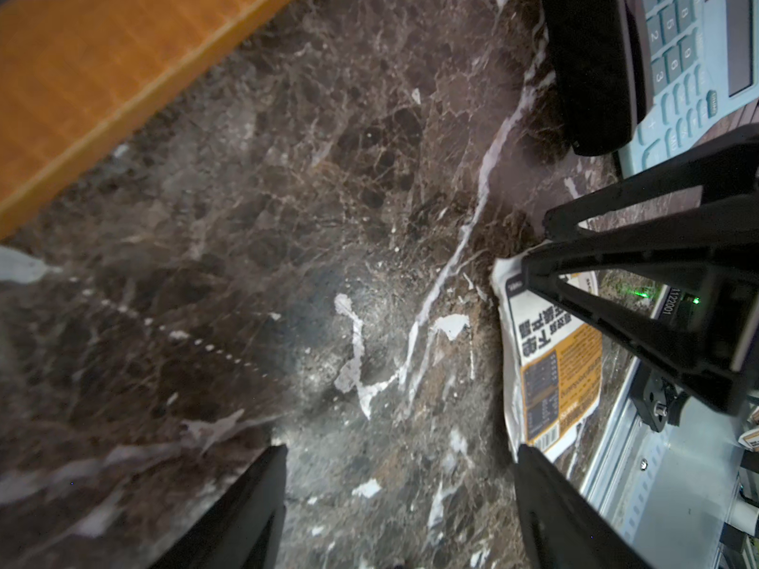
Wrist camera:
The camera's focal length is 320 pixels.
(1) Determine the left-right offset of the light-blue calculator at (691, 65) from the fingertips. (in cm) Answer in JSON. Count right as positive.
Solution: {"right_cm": 18.6}
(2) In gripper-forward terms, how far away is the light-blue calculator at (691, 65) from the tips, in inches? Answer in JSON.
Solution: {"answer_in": 7.1}
